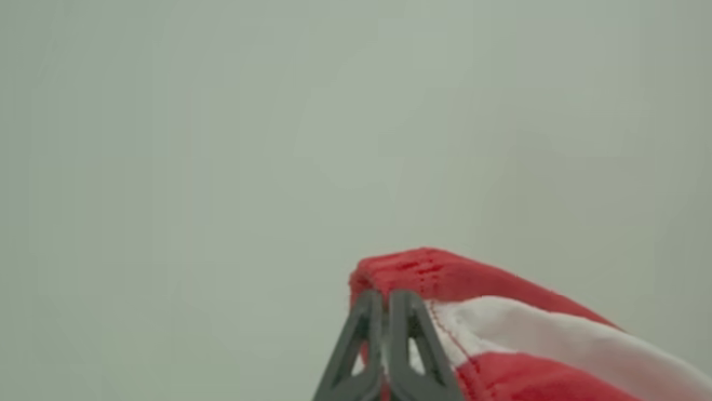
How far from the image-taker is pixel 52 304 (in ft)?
1.407

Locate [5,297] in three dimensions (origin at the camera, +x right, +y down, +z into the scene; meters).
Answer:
(-0.281, 0.078, 0.422)

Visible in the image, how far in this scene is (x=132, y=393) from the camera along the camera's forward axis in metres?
0.441

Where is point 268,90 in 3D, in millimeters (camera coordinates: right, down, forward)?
(-89, -111, 558)

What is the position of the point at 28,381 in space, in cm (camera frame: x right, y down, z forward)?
(-26.4, 14.5, 41.6)

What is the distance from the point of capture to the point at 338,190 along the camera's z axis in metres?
0.569

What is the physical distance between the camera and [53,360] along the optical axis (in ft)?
1.390

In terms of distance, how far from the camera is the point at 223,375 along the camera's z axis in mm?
469

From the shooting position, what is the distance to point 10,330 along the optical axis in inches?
16.38

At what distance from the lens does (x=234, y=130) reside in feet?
1.777

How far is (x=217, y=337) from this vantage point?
1.563 ft

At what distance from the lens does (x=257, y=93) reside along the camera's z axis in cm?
55.4
